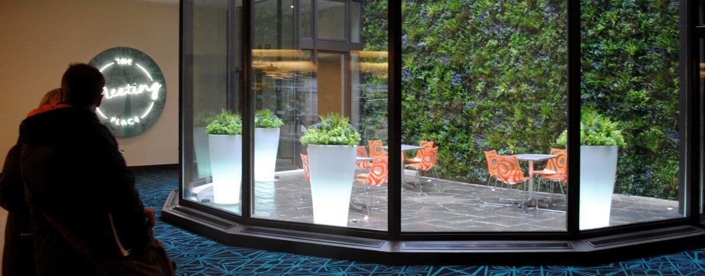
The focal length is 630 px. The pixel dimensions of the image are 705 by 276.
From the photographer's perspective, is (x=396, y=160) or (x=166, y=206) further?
(x=166, y=206)

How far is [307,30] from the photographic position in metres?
6.16

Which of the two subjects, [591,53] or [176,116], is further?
[176,116]

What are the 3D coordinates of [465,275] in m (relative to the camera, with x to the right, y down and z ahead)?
(0.93, 1.12, 5.16)

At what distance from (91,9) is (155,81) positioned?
1.81 m

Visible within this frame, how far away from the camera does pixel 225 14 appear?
7.00m

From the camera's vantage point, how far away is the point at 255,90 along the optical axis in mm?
6485

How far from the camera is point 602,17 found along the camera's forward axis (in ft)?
19.8

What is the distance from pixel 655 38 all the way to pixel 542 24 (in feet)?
4.75

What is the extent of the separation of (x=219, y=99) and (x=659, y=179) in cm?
481

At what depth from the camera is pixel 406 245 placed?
5.64m

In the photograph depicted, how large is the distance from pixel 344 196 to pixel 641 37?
3355mm

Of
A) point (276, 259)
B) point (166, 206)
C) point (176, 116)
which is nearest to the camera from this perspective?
point (276, 259)

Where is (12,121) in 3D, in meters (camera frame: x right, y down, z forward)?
(-6.29, -0.30, 11.52)

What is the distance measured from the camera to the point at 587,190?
6019mm

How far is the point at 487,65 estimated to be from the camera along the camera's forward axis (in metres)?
5.73

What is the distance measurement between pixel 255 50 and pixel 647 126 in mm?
4055

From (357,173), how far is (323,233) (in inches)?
26.0

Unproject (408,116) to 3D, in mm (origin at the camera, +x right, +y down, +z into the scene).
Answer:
(510, -193, 5763)

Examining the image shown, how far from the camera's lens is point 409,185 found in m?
5.79

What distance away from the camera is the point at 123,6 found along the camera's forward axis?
40.2ft

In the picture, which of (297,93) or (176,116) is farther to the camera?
(176,116)

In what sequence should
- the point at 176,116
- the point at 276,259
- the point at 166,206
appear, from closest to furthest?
the point at 276,259, the point at 166,206, the point at 176,116
